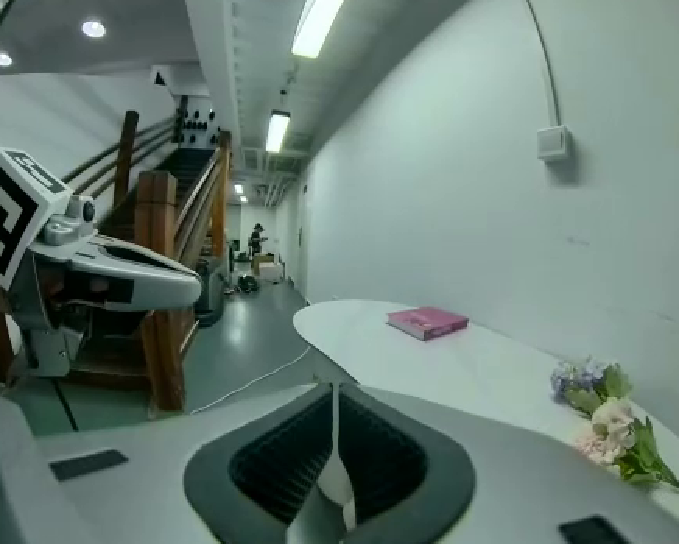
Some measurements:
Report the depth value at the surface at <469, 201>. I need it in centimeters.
76.2

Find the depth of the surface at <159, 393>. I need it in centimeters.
102.5

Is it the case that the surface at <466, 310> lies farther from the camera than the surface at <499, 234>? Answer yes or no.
Yes

